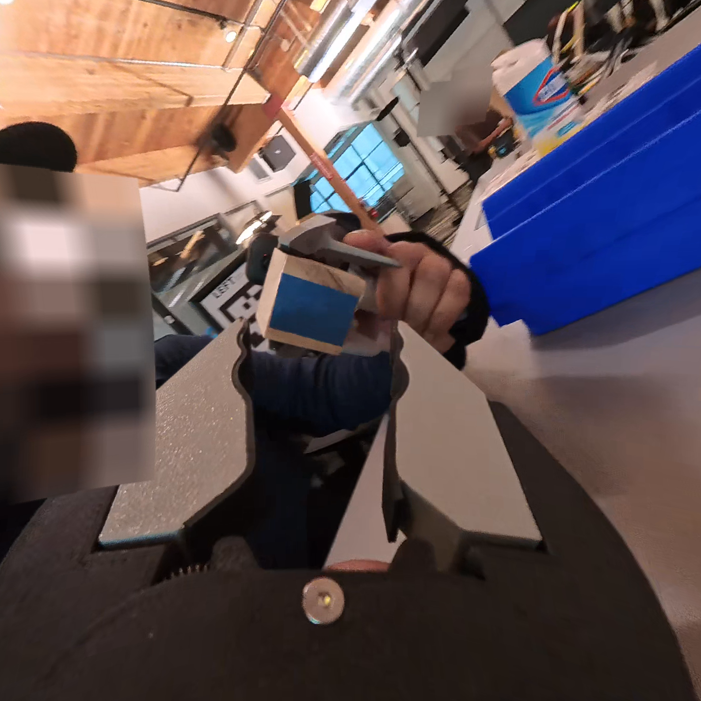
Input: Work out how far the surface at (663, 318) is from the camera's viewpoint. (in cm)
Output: approximately 26.5 cm
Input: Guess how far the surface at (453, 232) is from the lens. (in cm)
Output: approximately 500.9 cm
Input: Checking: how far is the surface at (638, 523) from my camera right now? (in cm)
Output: approximately 17.3 cm
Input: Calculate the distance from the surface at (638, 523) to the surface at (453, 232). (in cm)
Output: approximately 526.6 cm
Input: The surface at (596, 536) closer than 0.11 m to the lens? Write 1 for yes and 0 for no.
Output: 1
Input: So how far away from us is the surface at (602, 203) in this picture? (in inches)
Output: approximately 10.5 in
